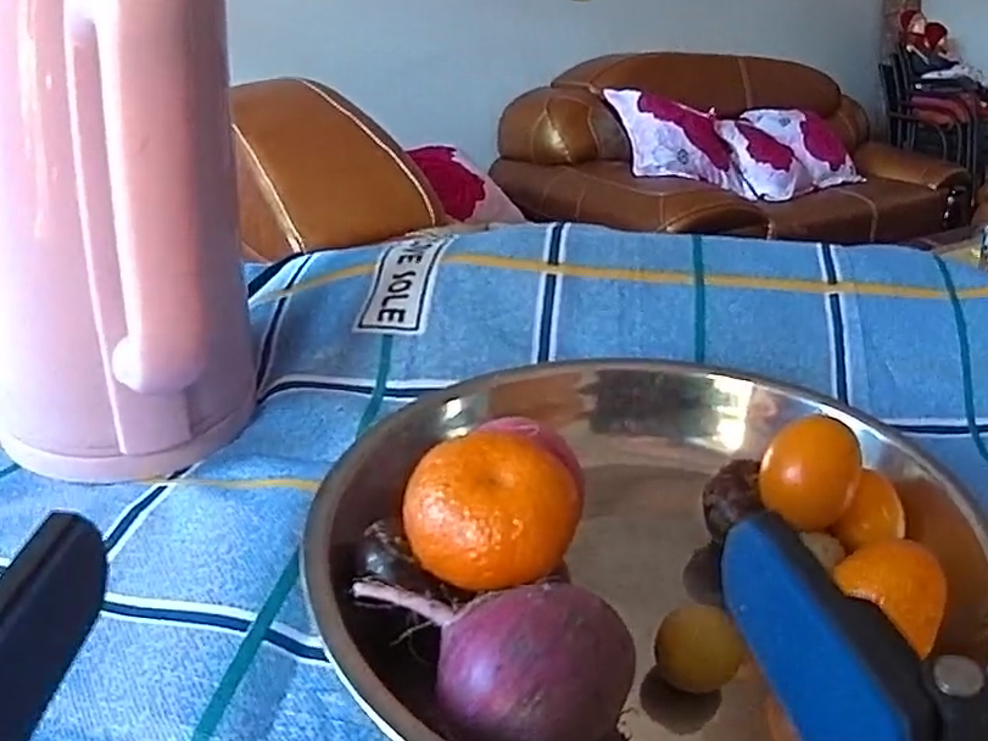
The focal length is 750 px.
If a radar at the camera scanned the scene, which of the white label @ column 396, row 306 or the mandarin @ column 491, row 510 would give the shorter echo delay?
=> the mandarin
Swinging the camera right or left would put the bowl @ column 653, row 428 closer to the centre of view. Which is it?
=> right
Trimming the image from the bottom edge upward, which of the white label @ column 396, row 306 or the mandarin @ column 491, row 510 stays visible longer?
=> the white label
